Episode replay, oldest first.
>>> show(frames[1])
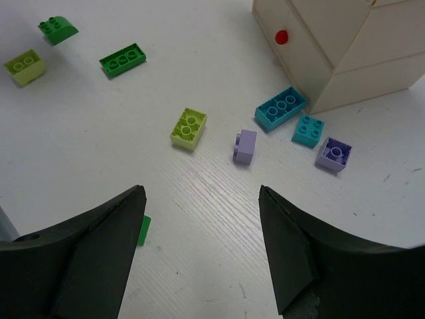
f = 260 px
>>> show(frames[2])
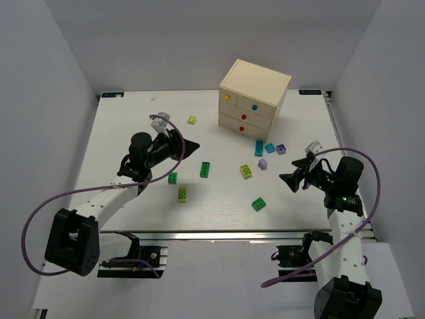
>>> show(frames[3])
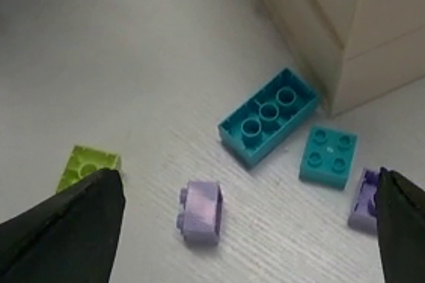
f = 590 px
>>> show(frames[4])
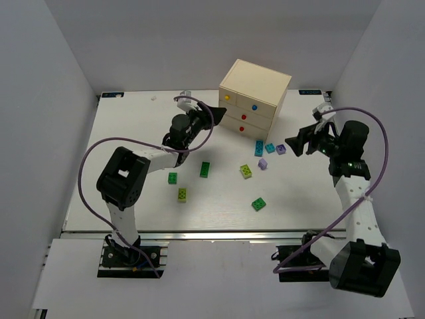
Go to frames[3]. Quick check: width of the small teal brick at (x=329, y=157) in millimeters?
31 millimetres

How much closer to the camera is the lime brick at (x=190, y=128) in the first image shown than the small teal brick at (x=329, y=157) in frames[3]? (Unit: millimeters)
50 millimetres

